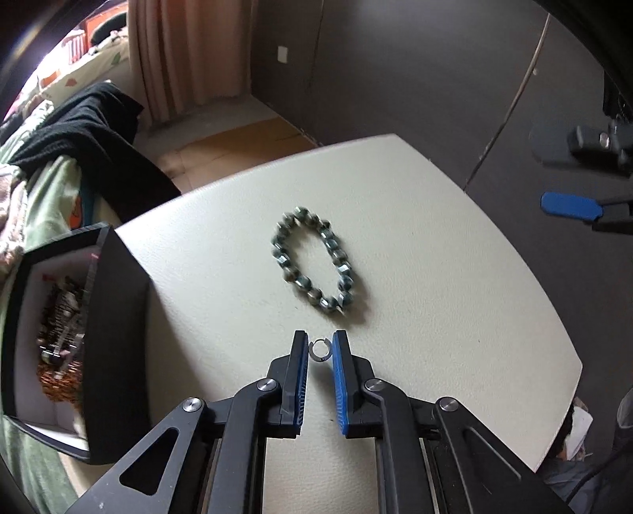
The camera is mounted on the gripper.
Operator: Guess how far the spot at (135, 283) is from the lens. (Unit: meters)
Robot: ~0.116 m
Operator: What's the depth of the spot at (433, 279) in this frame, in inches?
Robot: ~6.4 in
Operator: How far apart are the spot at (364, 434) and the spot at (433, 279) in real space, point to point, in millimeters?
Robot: ~129 mm
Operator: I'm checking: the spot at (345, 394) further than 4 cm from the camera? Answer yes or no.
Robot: yes
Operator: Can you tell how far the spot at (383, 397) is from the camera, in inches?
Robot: ~2.7 in
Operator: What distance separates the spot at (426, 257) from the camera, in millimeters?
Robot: ~171 mm
